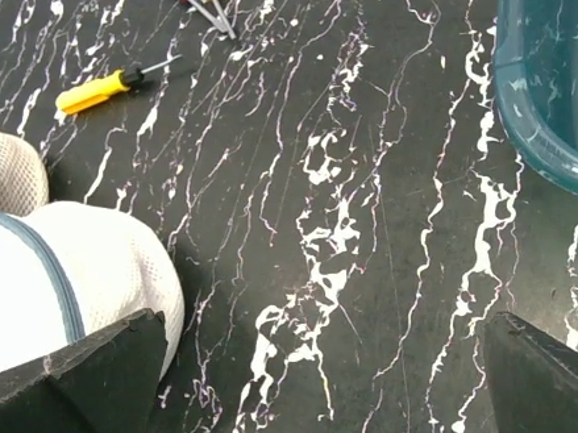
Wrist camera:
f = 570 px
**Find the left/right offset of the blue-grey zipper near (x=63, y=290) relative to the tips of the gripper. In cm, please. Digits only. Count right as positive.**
-15.0

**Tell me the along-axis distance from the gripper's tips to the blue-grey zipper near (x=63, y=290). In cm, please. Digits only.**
10.8

